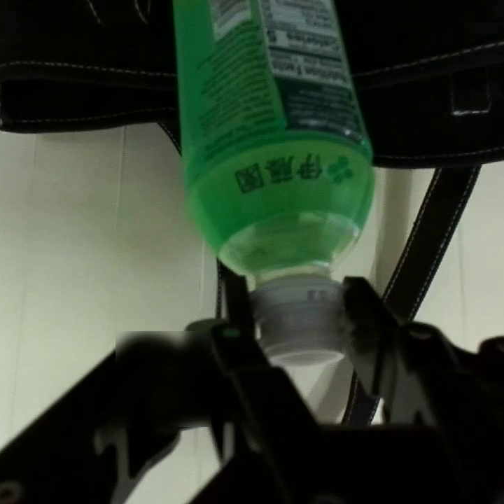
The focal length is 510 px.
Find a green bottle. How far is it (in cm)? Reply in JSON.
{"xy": [271, 140], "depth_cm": 15.2}
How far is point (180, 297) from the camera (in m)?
0.462
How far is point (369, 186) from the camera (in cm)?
16.6
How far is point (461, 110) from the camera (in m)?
0.365
